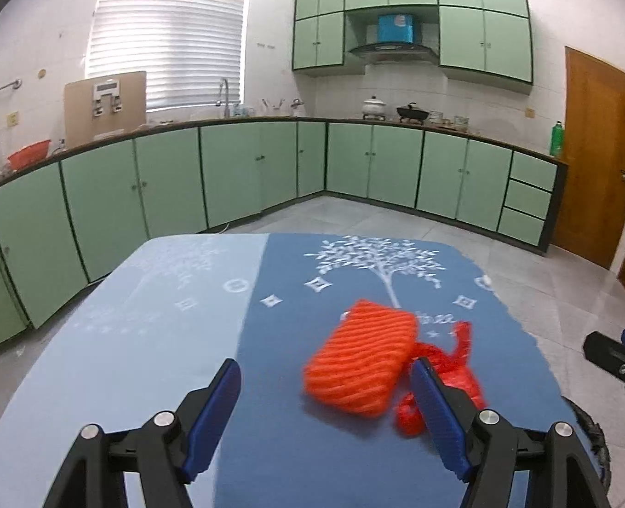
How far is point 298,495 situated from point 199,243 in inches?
16.63

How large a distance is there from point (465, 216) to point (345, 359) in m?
2.22

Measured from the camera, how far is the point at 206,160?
1.64m

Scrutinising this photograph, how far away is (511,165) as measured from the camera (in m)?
1.65

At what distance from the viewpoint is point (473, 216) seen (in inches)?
77.93

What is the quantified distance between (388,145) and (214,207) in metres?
1.49

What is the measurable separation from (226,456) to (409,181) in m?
2.37

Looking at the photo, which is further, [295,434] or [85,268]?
[85,268]

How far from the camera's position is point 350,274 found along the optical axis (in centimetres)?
37.7

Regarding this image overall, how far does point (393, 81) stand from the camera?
2405 millimetres

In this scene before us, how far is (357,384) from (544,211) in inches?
88.35

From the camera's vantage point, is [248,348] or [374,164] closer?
[248,348]

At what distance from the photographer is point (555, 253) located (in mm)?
1757

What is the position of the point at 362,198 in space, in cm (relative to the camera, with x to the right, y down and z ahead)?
(45.6, -52.1, 256.5)

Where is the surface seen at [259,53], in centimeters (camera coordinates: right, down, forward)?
(-53.0, -194.9, 218.3)

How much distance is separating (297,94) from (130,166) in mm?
2131

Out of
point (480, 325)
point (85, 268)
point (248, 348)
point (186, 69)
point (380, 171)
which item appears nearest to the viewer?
point (248, 348)

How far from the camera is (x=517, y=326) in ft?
0.89

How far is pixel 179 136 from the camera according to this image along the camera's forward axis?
1.43 m

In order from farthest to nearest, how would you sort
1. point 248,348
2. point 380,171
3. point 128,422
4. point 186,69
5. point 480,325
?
point 380,171 > point 186,69 > point 480,325 > point 248,348 > point 128,422

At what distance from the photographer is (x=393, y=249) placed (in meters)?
0.45

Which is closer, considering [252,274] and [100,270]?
[252,274]

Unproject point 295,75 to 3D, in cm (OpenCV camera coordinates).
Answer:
(-21.1, -196.0, 263.6)
